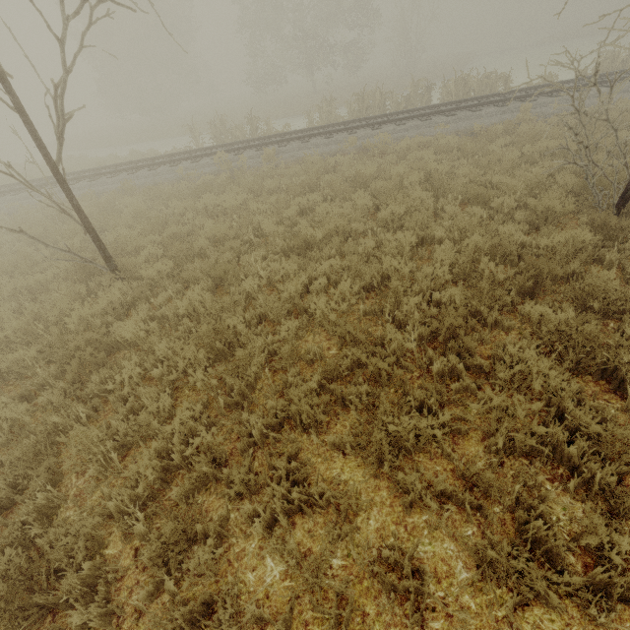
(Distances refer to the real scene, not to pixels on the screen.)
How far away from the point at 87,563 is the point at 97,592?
0.25 m

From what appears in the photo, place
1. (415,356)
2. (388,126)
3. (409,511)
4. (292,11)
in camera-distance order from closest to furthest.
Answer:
(409,511) → (415,356) → (388,126) → (292,11)

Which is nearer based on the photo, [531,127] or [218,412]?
[218,412]

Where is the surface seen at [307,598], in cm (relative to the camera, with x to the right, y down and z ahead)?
(-6, 232, 258)

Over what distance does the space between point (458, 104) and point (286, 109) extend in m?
16.8

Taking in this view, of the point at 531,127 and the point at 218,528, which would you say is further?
the point at 531,127

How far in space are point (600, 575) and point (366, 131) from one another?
46.9 feet

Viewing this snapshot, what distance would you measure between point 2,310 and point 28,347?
1.48 metres

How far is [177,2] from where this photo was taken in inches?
1196

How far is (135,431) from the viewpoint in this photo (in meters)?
4.05

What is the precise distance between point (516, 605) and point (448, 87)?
69.6ft

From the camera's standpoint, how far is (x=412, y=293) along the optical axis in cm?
484

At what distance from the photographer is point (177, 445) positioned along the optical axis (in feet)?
11.4

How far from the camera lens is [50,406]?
435 cm

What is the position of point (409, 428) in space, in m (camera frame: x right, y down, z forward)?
(0.88, 1.06, 2.93)

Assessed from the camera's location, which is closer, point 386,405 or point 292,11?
point 386,405

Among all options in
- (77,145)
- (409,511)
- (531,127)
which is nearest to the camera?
(409,511)

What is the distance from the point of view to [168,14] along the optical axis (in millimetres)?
28750

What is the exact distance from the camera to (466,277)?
5.40m

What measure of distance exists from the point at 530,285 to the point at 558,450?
2590 millimetres

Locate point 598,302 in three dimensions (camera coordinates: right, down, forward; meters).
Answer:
(3.73, -0.16, 4.16)

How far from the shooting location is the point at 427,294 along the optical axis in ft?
15.7

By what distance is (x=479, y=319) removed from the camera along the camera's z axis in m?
4.55
